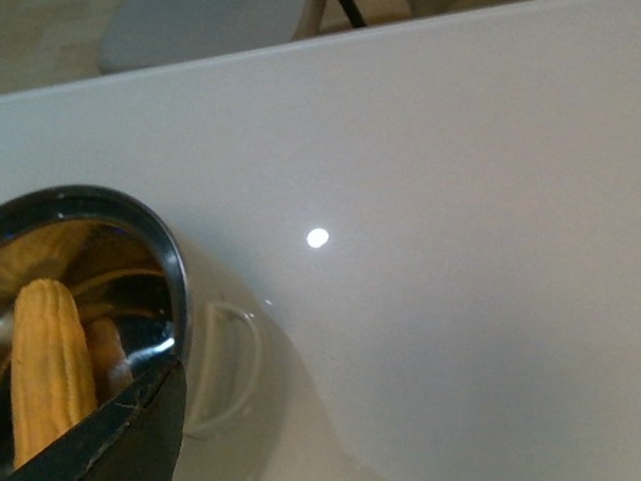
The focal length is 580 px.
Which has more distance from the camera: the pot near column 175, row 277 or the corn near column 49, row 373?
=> the corn
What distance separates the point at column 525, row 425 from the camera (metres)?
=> 0.37 metres
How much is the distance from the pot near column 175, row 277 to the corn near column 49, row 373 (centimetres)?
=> 12 centimetres
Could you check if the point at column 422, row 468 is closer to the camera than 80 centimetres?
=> yes
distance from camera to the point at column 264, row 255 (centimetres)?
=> 50 centimetres
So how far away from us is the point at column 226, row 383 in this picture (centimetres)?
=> 31 centimetres
